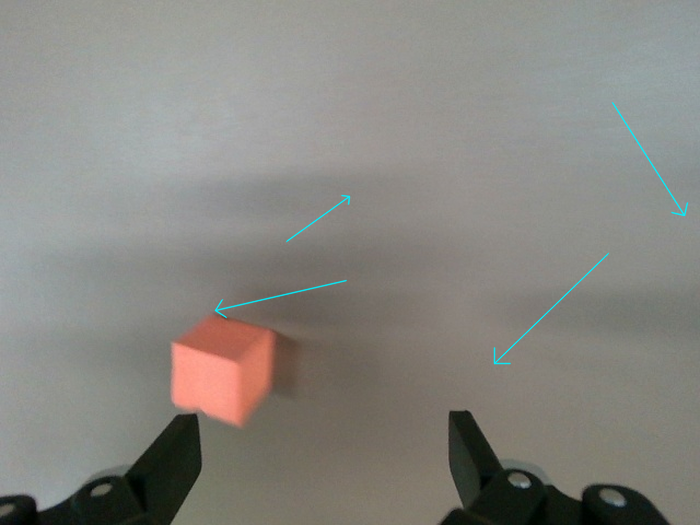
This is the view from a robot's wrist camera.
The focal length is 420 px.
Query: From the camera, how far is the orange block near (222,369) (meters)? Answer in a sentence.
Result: The orange block near (222,369) has a depth from the camera of 0.320 meters.
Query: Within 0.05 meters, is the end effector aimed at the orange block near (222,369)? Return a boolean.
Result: false
